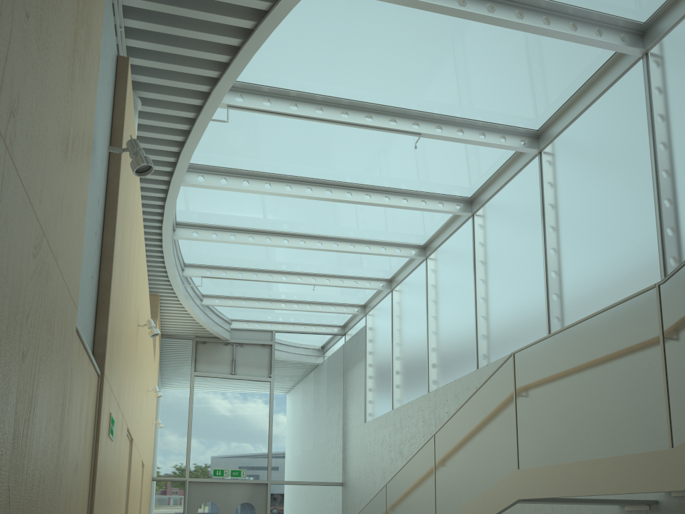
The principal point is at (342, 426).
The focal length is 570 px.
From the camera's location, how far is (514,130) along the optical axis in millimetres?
7201

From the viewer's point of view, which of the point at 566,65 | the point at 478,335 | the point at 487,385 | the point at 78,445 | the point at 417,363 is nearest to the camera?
the point at 78,445

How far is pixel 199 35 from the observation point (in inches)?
191

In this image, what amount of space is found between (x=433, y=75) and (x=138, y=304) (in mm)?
4016

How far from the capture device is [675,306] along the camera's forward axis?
3310 mm

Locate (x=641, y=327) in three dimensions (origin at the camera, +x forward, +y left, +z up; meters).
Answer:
(3.54, -1.87, 0.62)

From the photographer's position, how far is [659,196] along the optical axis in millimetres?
5442

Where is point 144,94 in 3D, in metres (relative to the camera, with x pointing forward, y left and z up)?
(5.55, 1.93, 3.24)

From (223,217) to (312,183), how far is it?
1753 millimetres

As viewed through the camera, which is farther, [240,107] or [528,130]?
[528,130]

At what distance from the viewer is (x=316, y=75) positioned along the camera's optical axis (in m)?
6.09

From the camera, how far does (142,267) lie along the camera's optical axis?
5.96 meters

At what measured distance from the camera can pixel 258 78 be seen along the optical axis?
608 centimetres

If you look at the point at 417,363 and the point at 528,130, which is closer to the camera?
the point at 528,130

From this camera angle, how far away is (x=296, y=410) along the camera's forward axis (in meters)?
14.7

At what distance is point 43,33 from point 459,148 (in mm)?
6992

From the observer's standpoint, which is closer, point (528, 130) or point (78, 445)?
point (78, 445)

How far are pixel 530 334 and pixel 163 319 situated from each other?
8.51m

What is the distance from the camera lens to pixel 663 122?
5.45 meters

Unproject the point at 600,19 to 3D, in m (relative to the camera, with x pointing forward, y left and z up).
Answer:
(5.53, -2.51, 3.96)

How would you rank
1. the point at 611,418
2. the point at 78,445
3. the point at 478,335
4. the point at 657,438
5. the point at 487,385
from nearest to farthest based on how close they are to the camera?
the point at 78,445
the point at 657,438
the point at 611,418
the point at 487,385
the point at 478,335

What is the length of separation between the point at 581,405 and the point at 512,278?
4.27 metres

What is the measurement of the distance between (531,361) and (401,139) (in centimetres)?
421
